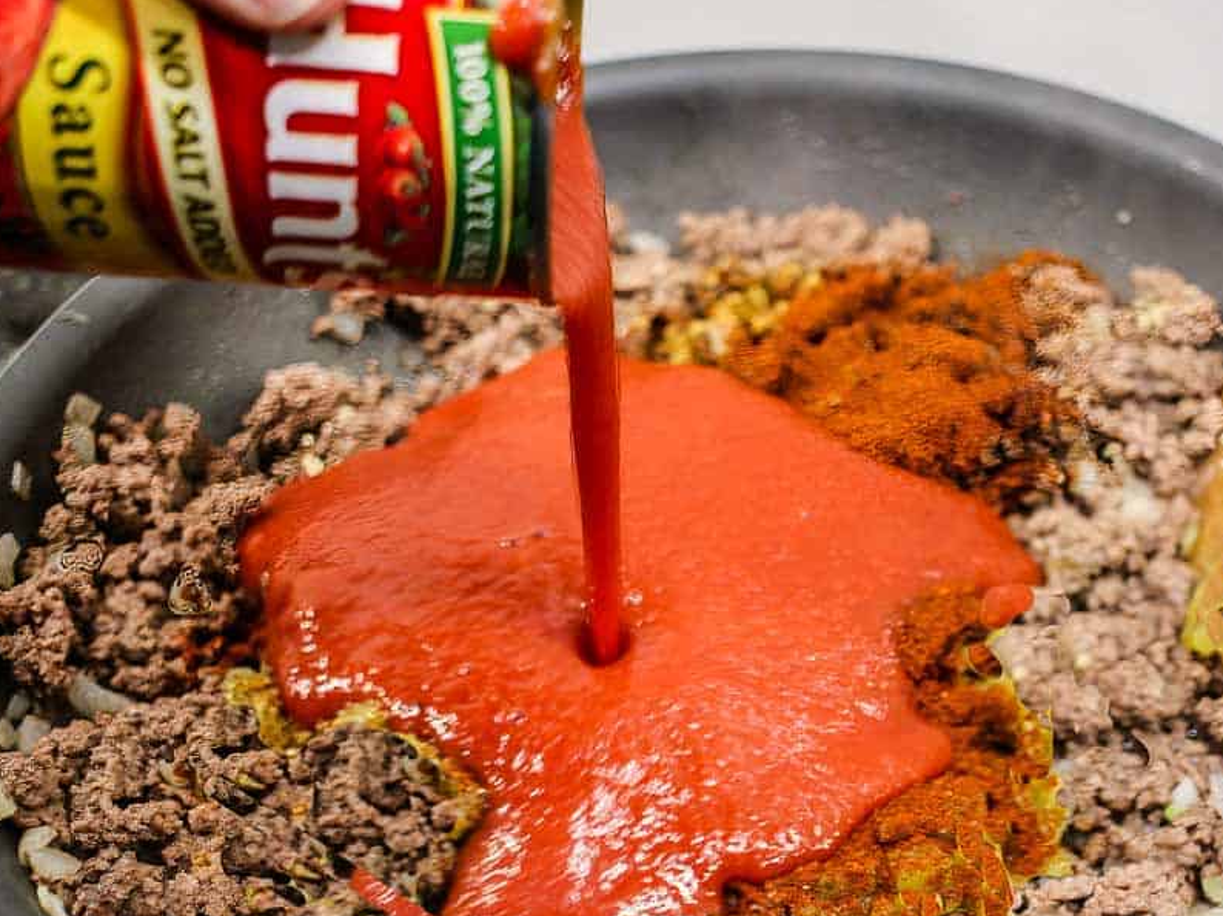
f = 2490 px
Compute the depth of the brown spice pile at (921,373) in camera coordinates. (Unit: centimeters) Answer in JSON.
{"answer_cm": 48.9}

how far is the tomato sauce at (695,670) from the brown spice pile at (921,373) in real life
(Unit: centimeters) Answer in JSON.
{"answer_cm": 8.6}

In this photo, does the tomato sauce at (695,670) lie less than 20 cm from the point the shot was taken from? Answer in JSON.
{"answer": false}

